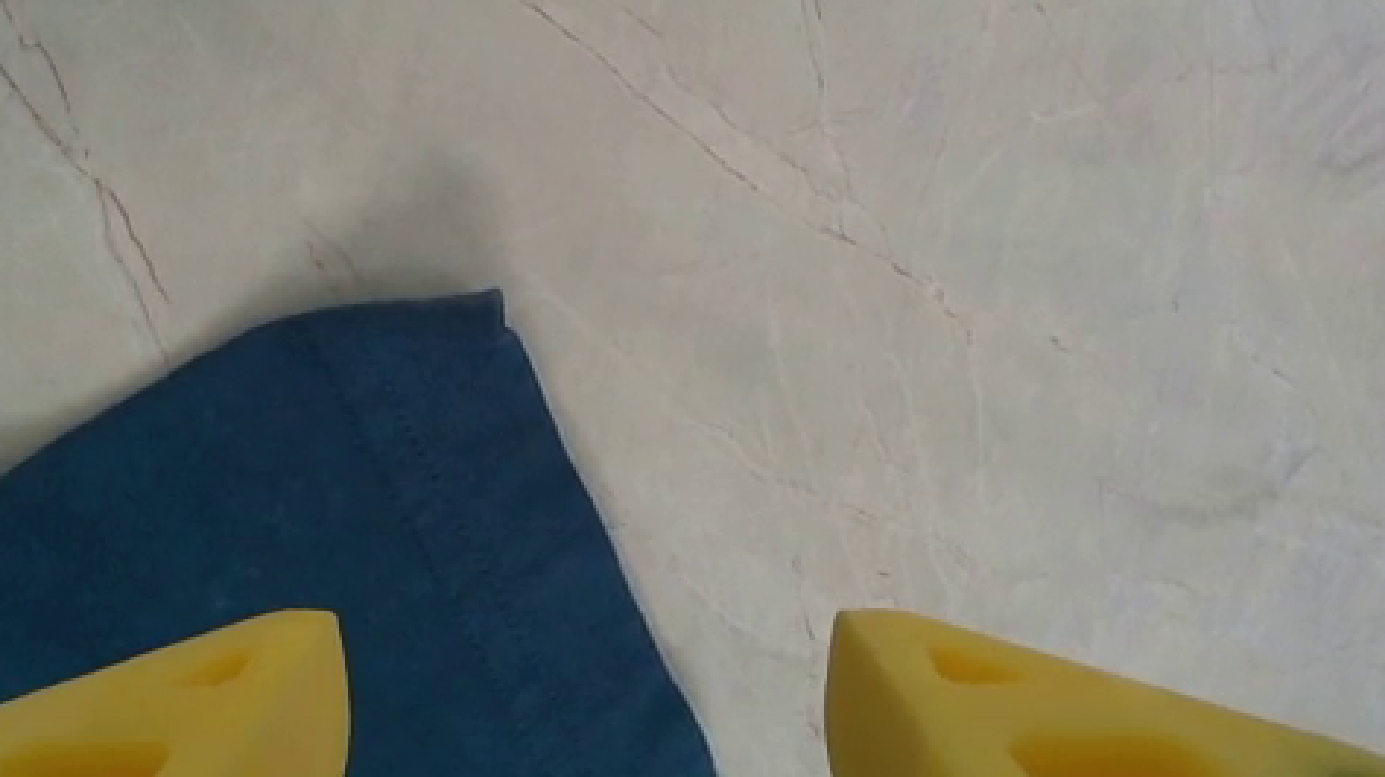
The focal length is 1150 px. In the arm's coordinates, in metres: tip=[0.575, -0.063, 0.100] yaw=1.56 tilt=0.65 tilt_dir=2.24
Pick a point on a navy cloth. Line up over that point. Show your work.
Navy cloth: at (363, 465)
Spot straight below the gripper: (314, 476)
Gap right in the image ≈ 0.007 m
Gap up in the image ≈ 0.000 m
Image right, in the arm's axes = (cos(yaw), sin(yaw)) = (cos(1.56), sin(1.56)) = (0.011, 1.000)
Image up, in the arm's axes = (-sin(yaw), cos(yaw)) = (-1.000, 0.011)
Move = gap right × image right + gap up × image up = 0.007 × (0.011, 1.000) + 0.000 × (-1.000, 0.011) = (0.000, 0.007) m
Goal = tip + move = (0.575, -0.063) + (0.000, 0.007) = (0.575, -0.056) m
Distance to move = √(0.000² + 0.007²) = 0.007 m
Lined up to begin with (within 0.02 m)? 0.007 < 0.02, so yes
